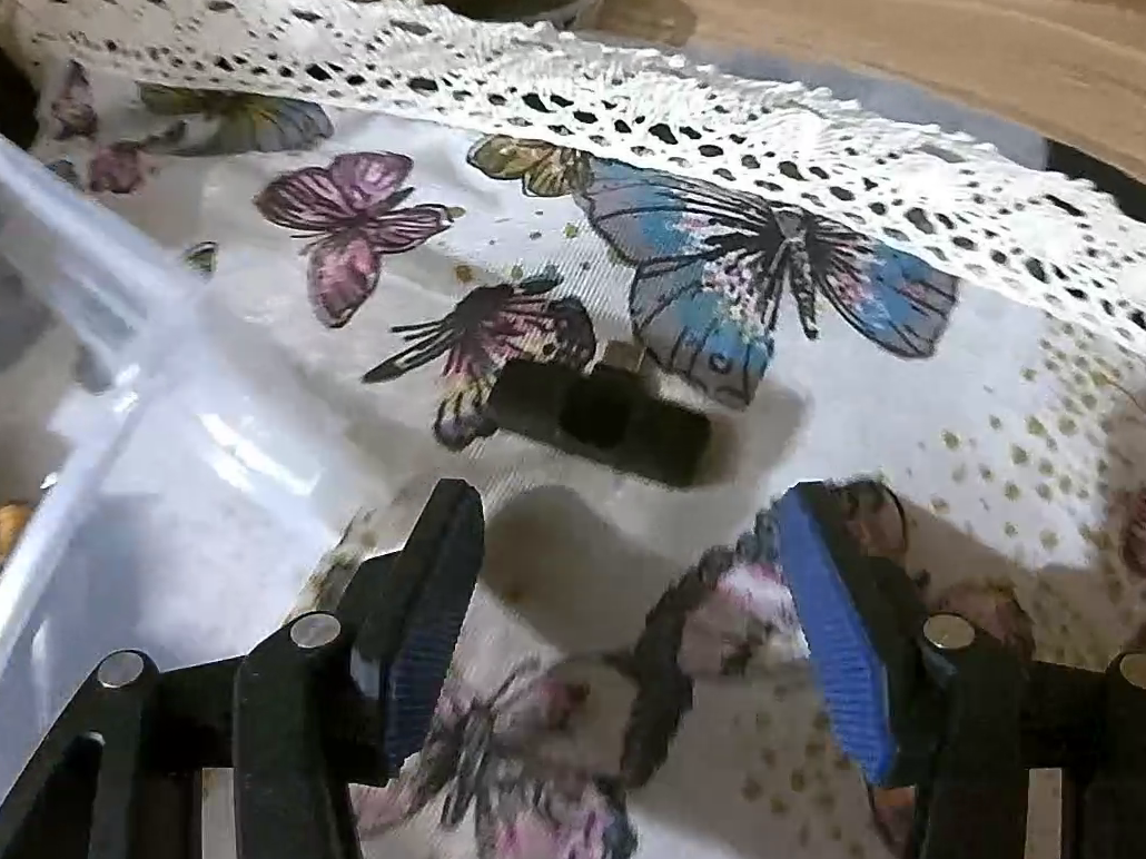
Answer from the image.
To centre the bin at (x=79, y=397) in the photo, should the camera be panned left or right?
left
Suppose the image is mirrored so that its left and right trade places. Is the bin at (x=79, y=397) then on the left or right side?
right
